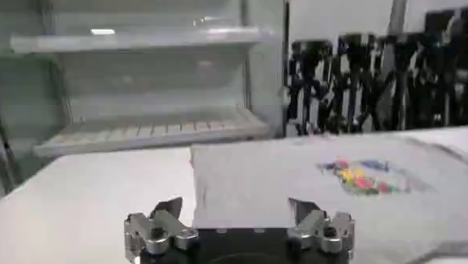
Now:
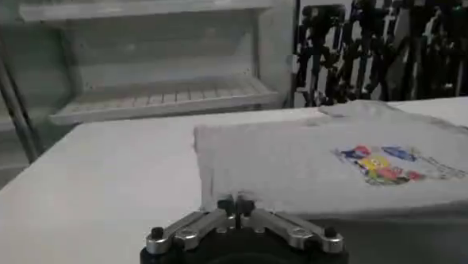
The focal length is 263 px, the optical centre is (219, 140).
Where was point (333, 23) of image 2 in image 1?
[322, 56]
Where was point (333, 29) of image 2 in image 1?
[322, 62]
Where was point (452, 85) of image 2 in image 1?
[440, 116]
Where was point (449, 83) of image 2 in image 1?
[437, 115]
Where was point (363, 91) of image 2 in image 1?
[354, 122]
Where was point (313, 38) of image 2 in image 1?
[303, 71]
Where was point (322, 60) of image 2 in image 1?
[313, 92]
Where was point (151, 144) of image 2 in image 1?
[135, 177]
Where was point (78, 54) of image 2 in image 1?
[69, 86]
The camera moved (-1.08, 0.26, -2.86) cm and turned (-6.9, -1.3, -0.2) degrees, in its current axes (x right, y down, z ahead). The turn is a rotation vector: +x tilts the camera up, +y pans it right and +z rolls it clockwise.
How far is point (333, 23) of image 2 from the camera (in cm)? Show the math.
Same point in image 1: (322, 56)
Lens distortion: small
Corrected for the turn = (322, 56) rotated by (6.9, 1.3, 0.2) degrees = (334, 19)
Disparity in y = 19 − 23 = -4 px, too small to triangulate
Depth ≈ 107.3 cm
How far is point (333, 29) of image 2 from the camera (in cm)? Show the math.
Same point in image 1: (322, 62)
Lens distortion: small
Corrected for the turn = (322, 62) rotated by (6.9, 1.3, 0.2) degrees = (334, 26)
Disparity in y = 26 − 29 = -3 px, too small to triangulate
Depth ≈ 110.3 cm
